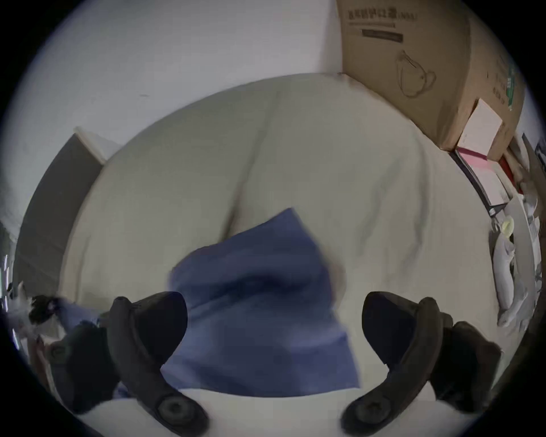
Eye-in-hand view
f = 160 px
Of pixel (172, 265) and pixel (226, 134), which is a longer way from the camera?
=> Pixel (226, 134) is the farther one.
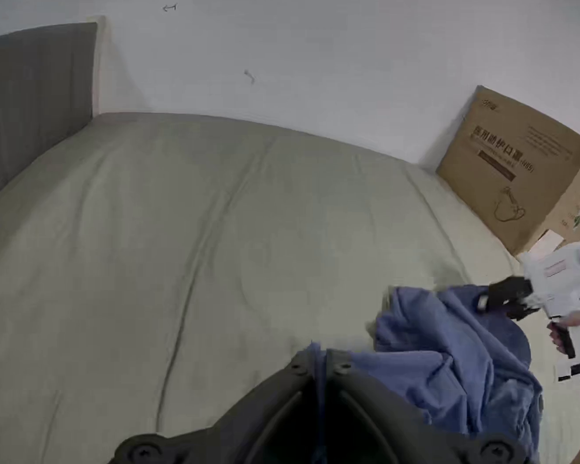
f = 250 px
Of pixel (295, 257) and pixel (314, 164), which is a longer way from the camera?
=> Pixel (314, 164) is the farther one.
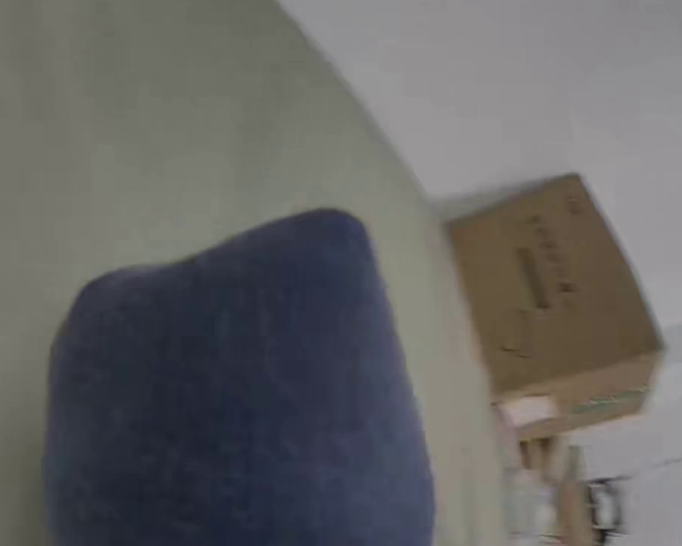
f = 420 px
Of pixel (185, 151) and pixel (515, 188), which is a longer way from the camera?
=> Pixel (515, 188) is the farther one.
